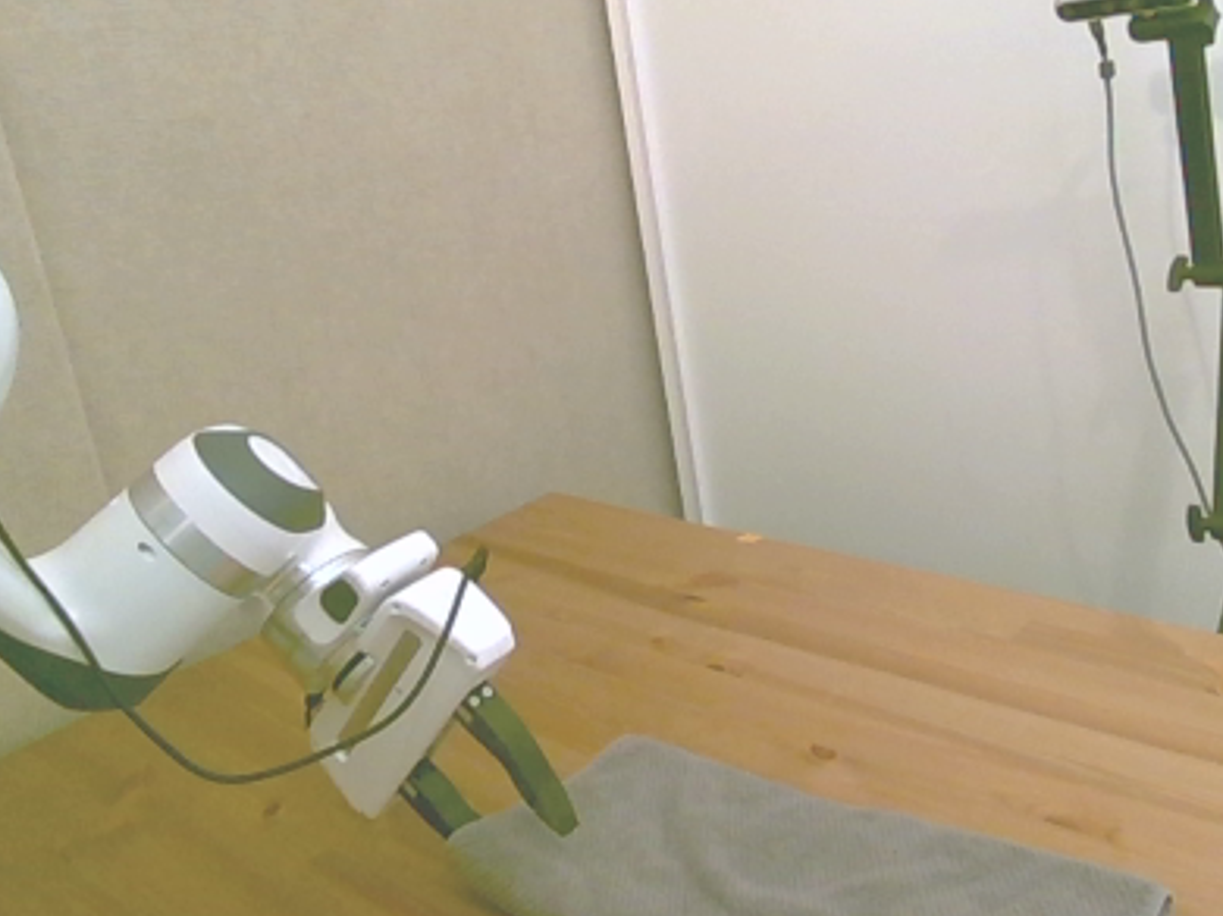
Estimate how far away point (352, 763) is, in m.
0.819
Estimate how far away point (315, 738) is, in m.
0.833
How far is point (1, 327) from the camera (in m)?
0.556
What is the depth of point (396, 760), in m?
0.792
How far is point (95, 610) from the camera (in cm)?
68.7
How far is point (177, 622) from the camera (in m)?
0.706
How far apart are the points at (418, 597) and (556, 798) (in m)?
0.147
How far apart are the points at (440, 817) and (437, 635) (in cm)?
14.6
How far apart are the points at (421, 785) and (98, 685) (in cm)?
20.9
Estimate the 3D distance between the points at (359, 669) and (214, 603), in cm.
10.3
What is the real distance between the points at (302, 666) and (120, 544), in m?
0.139
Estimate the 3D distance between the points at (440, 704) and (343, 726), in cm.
10.6
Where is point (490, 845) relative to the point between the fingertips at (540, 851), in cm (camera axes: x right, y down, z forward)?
-3.7, 0.7, 2.8
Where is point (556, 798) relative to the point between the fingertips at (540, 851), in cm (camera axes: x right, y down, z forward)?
1.3, -4.2, -2.4
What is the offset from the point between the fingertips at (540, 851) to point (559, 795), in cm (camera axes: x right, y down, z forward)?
1.5, -4.3, -2.2
